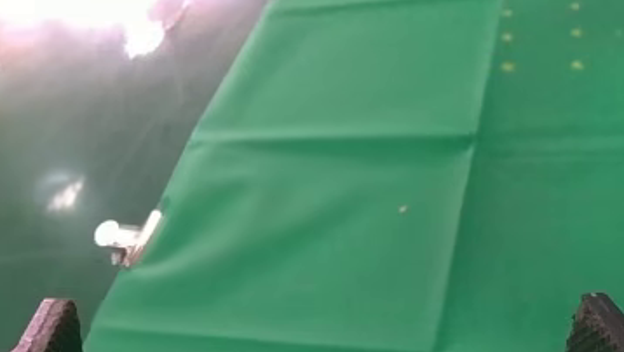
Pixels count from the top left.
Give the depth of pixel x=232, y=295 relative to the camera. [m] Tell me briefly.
The distance from the camera to pixel x=232, y=295 is 0.687m.
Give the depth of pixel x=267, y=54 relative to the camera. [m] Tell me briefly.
The distance from the camera to pixel x=267, y=54 is 0.958m.
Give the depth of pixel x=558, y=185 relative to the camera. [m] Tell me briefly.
The distance from the camera to pixel x=558, y=185 is 0.717m.
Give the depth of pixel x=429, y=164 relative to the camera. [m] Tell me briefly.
The distance from the camera to pixel x=429, y=164 is 0.769m.
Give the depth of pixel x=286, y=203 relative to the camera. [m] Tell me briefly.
The distance from the camera to pixel x=286, y=203 is 0.764m.
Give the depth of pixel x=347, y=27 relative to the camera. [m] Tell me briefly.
The distance from the camera to pixel x=347, y=27 is 0.970m.
